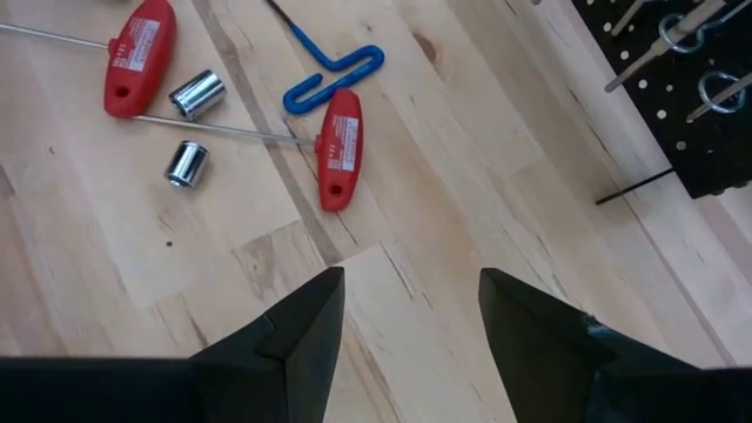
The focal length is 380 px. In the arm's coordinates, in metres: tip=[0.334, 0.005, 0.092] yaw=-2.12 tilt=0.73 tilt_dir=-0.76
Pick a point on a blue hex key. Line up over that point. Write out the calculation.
Blue hex key: pixel (299, 106)
Going straight down, the gripper lands at: (361, 311)
Error right in the image: about -0.042 m
Error up in the image: about 0.118 m
Image right, in the arm's axes = (cos(yaw), sin(yaw)) = (cos(-2.12), sin(-2.12)) = (-0.522, -0.853)
Image up, in the arm's axes = (-sin(yaw), cos(yaw)) = (0.853, -0.522)
Move = error right * image right + error up * image up = -0.042 * (-0.522, -0.853) + 0.118 * (0.853, -0.522) = (0.123, -0.026) m
Goal = tip + move = (0.334, 0.005) + (0.123, -0.026) = (0.457, -0.021) m
Distance to move = sqrt(0.123^2 + (-0.026)^2) = 0.126 m
Lined up to begin with (within 0.02 m)? 0.126 >= 0.02, so no
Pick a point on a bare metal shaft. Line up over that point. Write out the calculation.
Bare metal shaft: pixel (726, 92)
Going straight down, the gripper lands at: (361, 311)
Error right in the image: about 0.200 m
Error up in the image: about 0.121 m
Image right, in the arm's axes = (cos(yaw), sin(yaw)) = (cos(-2.12), sin(-2.12)) = (-0.522, -0.853)
Image up, in the arm's axes = (-sin(yaw), cos(yaw)) = (0.853, -0.522)
Move = error right * image right + error up * image up = 0.200 * (-0.522, -0.853) + 0.121 * (0.853, -0.522) = (-0.001, -0.234) m
Goal = tip + move = (0.334, 0.005) + (-0.001, -0.234) = (0.333, -0.229) m
Distance to move = sqrt((-0.001)^2 + (-0.234)^2) = 0.234 m
Lined up to begin with (within 0.02 m)? 0.234 >= 0.02, so no
